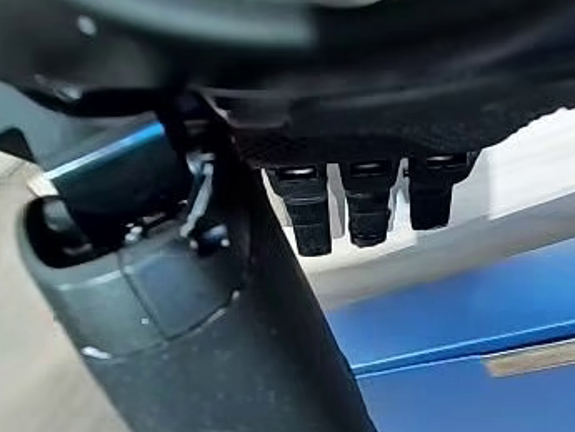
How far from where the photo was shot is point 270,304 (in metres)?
0.065

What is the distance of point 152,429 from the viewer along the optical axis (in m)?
0.065

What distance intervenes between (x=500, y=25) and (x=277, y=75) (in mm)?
22

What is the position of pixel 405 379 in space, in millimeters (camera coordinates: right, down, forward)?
(48, 66, 193)

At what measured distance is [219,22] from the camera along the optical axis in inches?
1.97

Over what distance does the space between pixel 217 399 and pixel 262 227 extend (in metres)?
0.023

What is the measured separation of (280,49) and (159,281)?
0.027 metres

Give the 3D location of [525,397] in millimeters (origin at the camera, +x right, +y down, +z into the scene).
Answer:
(90, 68, 178)

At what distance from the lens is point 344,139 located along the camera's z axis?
70 mm

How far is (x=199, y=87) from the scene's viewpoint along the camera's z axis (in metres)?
0.058

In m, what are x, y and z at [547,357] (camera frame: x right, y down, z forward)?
(0.091, 0.049, 0.165)

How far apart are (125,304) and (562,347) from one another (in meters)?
0.157

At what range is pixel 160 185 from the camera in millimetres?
61

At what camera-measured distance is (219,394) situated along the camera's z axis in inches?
2.48

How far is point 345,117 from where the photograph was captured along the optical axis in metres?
0.063

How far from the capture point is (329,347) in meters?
0.075

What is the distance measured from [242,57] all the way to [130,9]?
0.010 meters

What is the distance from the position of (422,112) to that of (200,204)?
28 mm
